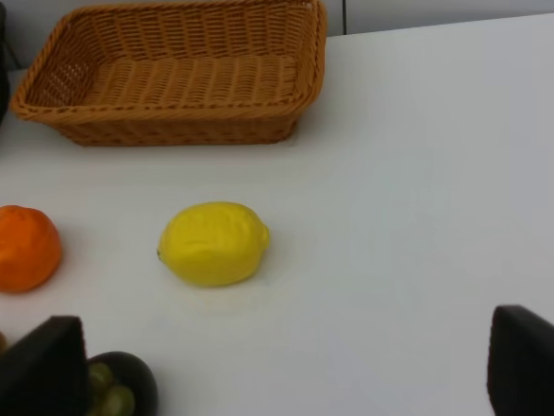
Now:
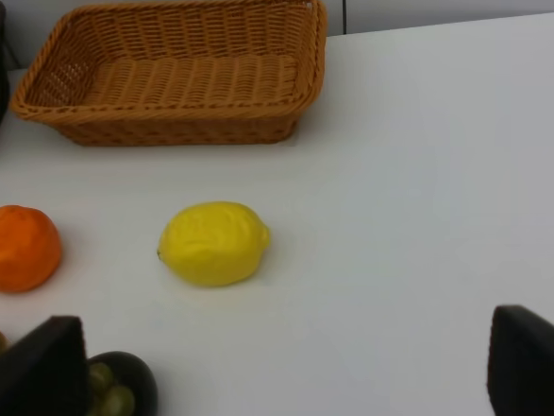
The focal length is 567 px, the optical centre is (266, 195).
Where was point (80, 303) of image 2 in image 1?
[80, 303]
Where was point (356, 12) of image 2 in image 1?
[356, 13]
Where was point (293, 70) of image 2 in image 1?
[293, 70]
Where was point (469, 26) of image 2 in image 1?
[469, 26]
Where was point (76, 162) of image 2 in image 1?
[77, 162]
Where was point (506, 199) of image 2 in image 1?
[506, 199]
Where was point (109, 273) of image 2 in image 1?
[109, 273]
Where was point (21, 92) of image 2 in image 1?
[21, 92]
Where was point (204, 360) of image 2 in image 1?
[204, 360]
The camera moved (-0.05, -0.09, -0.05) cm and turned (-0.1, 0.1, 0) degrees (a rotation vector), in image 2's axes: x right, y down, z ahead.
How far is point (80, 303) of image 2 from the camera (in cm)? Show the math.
In image 1: (80, 303)
Lens distortion: small
Corrected for the turn = (80, 303) rotated by (0.1, -0.1, 0) degrees = (79, 302)
Disparity in x = 79 − 80 = -1 px, too small to triangulate
Depth ≈ 45.9 cm
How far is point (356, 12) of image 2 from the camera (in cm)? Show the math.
In image 1: (356, 13)
Lens distortion: small
Corrected for the turn = (356, 13) rotated by (0.1, -0.1, 0) degrees = (355, 12)
Disparity in x = 355 − 356 = -1 px, too small to triangulate
Depth ≈ 70.2 cm
